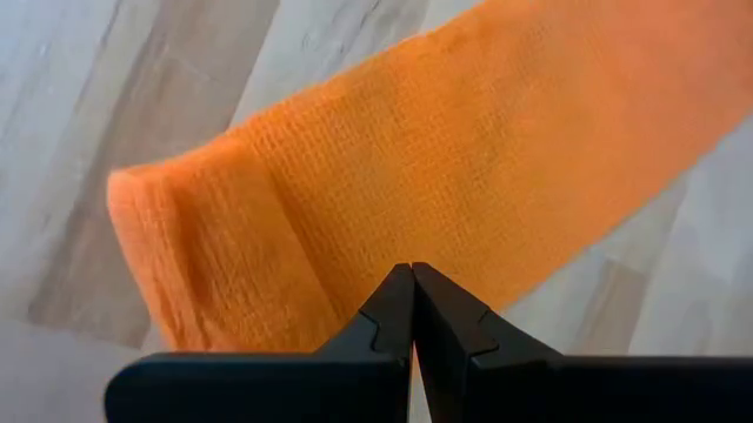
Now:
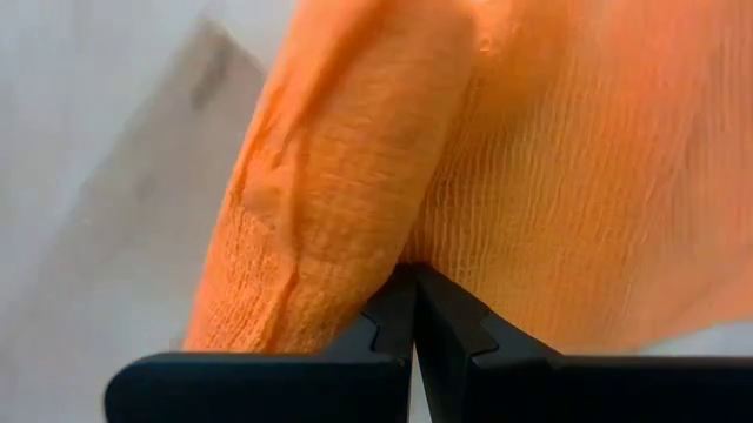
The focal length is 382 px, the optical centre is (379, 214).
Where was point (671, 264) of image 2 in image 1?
hidden
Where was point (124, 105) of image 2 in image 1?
out of view
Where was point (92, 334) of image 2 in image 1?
out of view
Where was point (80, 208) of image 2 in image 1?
out of view
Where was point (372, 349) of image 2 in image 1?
on the gripper
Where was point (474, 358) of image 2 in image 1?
on the gripper
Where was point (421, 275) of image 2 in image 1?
on the gripper
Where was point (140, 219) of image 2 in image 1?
out of view
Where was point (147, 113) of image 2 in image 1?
out of view
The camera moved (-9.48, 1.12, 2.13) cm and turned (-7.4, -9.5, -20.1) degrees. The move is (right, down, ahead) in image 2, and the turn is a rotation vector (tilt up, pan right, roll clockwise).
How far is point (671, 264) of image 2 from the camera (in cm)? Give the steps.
Same point in image 1: hidden, so can't triangulate
Depth ≈ 10.9 cm
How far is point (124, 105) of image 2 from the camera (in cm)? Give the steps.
Same point in image 1: out of view, so can't triangulate
Depth ≈ 9.4 cm
